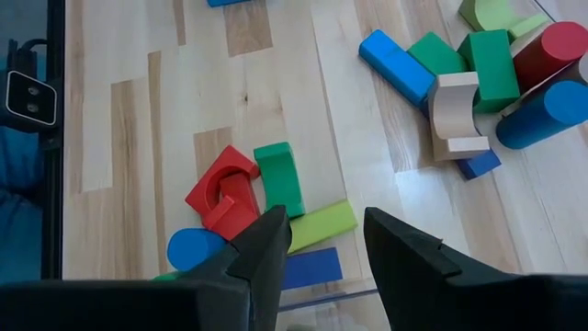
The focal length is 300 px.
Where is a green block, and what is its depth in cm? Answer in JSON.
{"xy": [484, 49], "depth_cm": 23.8}
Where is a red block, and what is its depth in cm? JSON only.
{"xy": [558, 47], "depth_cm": 20.0}
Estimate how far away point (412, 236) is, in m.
0.078
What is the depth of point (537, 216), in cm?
23.5
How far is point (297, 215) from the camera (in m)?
0.237
